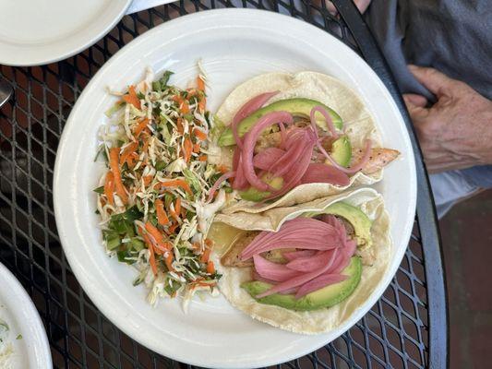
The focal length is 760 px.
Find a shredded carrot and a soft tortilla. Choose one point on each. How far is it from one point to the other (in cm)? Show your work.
Shredded carrot: pixel (117, 173), depth ≈ 54.8 cm
Soft tortilla: pixel (318, 315), depth ≈ 54.5 cm
Gap in the image plane ≈ 17.7 cm
Depth gap = 54.8 − 54.5 = 0.3 cm
Distance = √(gap in the image plane² + depth gap²) = √(17.7² + 0.3²) = 17.7 cm
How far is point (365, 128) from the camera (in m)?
0.555
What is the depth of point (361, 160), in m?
0.548
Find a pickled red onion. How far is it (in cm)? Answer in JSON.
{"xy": [252, 143], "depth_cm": 55.4}
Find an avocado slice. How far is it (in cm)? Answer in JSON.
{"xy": [281, 107], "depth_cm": 56.0}
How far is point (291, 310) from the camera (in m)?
0.553
